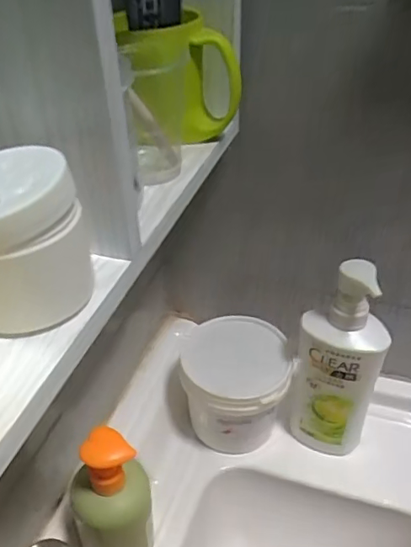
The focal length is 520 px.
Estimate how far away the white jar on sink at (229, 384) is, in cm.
62.3
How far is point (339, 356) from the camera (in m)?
0.53
